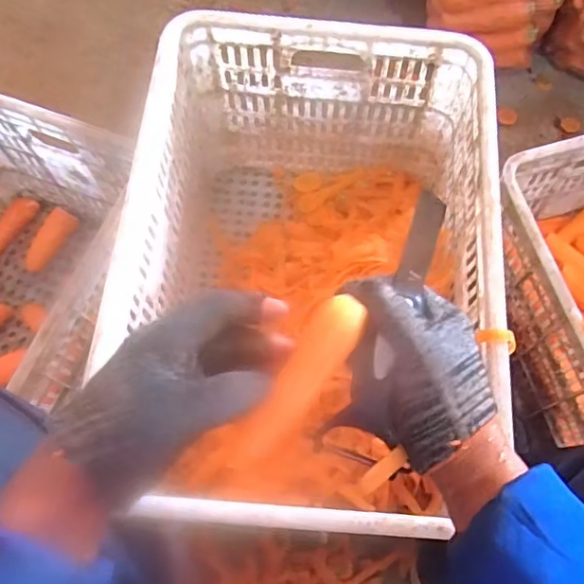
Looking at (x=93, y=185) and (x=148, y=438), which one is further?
(x=93, y=185)

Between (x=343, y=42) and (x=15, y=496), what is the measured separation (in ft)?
2.178

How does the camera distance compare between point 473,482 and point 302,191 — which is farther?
point 302,191

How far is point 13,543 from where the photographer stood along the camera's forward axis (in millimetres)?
291

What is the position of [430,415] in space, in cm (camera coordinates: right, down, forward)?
(8.5, 7.6, 34.0)

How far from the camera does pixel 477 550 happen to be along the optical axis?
32.9 cm

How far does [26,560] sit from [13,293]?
2.524ft

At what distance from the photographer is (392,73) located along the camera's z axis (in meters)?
0.789

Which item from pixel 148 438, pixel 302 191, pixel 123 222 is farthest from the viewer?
pixel 302 191

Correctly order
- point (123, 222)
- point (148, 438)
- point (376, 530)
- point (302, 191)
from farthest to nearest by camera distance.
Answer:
point (302, 191), point (123, 222), point (376, 530), point (148, 438)

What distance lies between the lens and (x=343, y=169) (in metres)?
0.954

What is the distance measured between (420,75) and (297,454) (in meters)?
0.547

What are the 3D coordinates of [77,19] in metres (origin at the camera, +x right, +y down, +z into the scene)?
(-0.439, -0.559, 1.200)

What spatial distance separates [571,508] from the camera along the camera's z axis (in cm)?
31.8

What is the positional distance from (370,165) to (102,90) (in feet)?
2.000

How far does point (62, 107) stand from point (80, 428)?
1.057 m

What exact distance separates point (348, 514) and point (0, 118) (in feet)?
2.318

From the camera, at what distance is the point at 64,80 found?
3.892 feet

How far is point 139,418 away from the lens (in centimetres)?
30.6

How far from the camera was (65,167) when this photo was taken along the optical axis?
0.866m

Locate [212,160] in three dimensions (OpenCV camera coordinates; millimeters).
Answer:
(-135, -225, 982)

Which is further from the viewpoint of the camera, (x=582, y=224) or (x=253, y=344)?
(x=582, y=224)

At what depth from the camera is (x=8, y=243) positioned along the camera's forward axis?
982 mm
